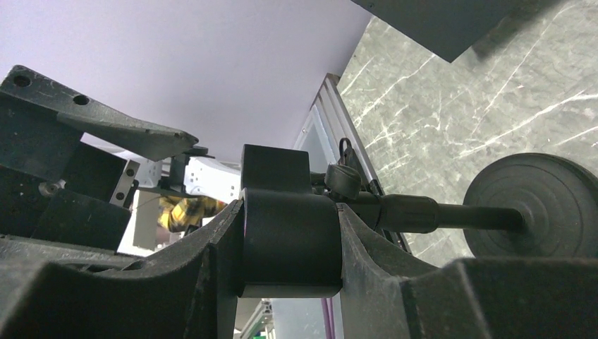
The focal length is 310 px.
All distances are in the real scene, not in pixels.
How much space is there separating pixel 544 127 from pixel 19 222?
0.39 meters

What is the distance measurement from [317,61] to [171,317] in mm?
592

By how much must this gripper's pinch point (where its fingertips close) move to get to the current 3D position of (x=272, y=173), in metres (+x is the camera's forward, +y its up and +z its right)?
(0.020, 0.016, -0.012)

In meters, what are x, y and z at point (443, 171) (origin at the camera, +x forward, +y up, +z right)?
(0.336, -0.003, 0.153)

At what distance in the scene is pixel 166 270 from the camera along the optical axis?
6.6cm

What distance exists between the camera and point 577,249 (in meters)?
0.20

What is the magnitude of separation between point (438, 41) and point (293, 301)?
57.0 centimetres

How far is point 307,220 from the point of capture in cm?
12.5

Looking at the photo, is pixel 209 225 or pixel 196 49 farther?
pixel 196 49

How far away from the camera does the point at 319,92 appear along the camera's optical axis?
652 mm

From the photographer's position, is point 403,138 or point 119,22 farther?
point 119,22

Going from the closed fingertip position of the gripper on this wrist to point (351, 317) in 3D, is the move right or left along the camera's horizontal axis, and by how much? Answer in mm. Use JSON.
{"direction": "right", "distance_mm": 21}

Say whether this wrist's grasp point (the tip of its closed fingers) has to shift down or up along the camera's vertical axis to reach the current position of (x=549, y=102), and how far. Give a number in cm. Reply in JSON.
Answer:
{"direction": "up", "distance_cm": 7.2}

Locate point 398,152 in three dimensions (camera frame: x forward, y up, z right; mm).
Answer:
(408, 20, 126)

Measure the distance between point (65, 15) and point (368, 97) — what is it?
49.2cm

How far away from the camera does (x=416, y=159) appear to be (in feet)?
1.23

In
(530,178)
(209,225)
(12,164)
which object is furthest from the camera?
(530,178)

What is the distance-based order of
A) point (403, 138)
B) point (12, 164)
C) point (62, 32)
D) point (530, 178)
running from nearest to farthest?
point (12, 164) → point (530, 178) → point (403, 138) → point (62, 32)

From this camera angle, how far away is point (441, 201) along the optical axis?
33.3 cm

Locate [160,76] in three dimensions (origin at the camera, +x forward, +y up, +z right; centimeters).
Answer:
(57.6, 17.3, -27.3)

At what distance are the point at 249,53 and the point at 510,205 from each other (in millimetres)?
485

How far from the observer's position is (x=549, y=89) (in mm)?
246

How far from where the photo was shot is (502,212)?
23.5cm

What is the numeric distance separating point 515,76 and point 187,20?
0.48 metres

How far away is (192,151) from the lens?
1.694 ft

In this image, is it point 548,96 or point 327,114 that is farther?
point 327,114

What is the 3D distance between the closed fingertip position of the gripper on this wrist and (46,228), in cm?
17.0
